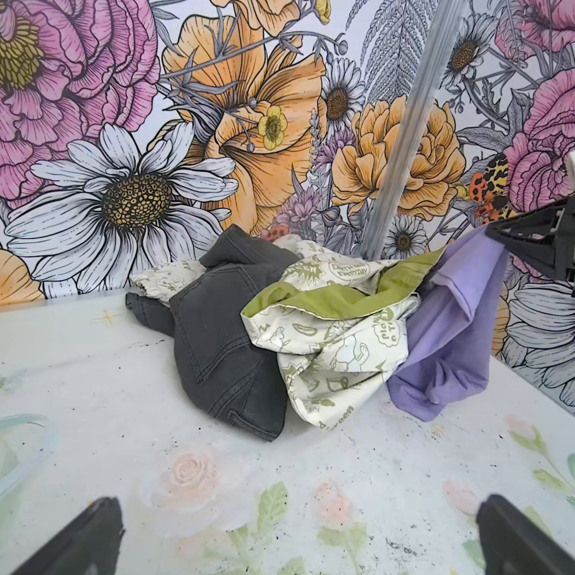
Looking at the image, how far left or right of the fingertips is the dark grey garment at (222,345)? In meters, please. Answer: 0.086 m left
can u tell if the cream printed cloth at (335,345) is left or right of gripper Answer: right
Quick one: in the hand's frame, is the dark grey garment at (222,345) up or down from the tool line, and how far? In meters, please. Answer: 0.133 m down
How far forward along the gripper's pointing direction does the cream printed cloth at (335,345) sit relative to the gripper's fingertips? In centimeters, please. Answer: approximately 27.3 cm
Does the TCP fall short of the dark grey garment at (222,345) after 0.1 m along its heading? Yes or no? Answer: yes
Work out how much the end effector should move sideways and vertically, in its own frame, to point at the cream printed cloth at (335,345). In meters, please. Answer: 0.040 m right; 0.119 m down
